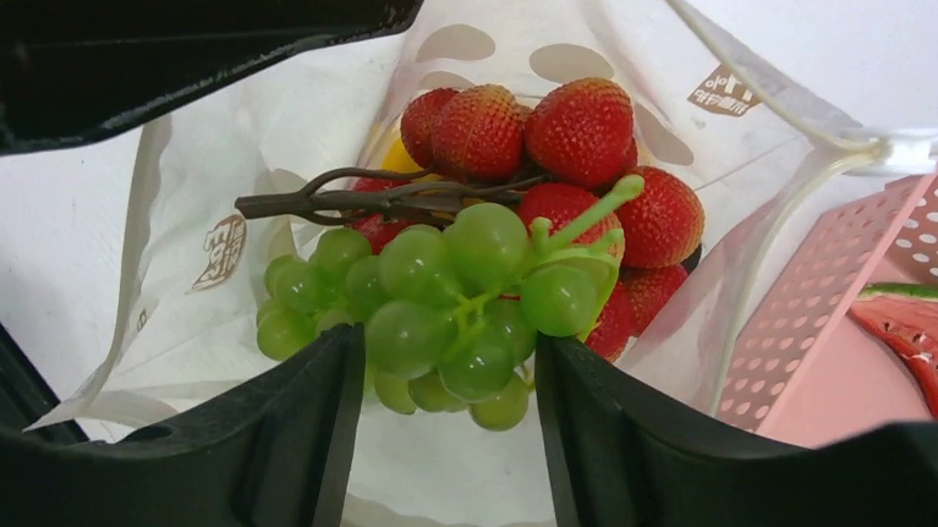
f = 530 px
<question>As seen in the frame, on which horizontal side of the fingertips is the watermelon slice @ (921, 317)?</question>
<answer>Right</answer>
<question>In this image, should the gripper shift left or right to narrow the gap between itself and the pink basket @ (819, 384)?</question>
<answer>Right</answer>
